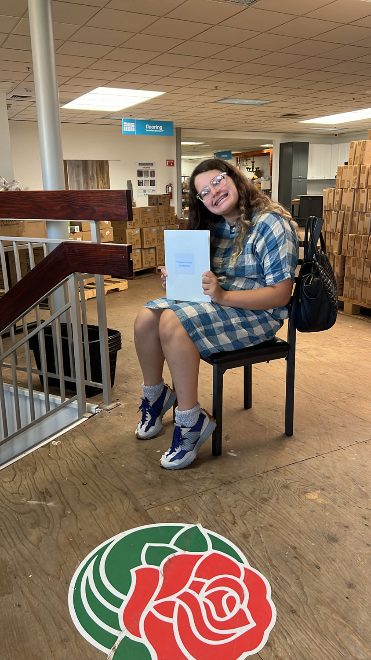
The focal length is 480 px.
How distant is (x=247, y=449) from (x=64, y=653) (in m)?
1.06

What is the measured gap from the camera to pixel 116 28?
421 cm

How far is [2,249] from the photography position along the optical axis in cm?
244

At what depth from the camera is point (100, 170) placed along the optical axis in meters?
10.8

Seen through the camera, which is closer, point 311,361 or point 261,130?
point 311,361

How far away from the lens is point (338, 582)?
4.22 feet

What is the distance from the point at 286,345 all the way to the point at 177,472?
670 mm

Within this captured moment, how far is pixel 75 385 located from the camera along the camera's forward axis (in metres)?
2.71

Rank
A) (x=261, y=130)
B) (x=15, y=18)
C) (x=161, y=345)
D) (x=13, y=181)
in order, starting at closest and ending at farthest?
(x=161, y=345), (x=15, y=18), (x=13, y=181), (x=261, y=130)

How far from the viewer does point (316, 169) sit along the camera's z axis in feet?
48.0

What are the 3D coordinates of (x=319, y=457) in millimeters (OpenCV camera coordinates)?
(533, 506, 1927)

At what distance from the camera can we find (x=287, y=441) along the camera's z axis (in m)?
2.06

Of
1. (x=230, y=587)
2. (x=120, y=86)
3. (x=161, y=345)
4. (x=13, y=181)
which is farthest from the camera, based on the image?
(x=120, y=86)

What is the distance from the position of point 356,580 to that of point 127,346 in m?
2.52

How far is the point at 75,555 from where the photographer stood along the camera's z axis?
1408 mm

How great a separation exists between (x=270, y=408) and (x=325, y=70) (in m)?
5.17

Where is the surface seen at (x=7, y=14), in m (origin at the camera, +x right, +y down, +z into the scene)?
(-1.37, -2.43, 3.73)

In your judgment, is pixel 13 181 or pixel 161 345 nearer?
pixel 161 345

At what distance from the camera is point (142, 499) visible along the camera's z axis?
166 centimetres

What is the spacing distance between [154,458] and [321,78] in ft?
20.3

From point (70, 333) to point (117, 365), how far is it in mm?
814

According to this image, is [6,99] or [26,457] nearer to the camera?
[26,457]

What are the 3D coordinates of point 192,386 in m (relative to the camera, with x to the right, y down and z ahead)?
(0.03, 0.21, 1.79)
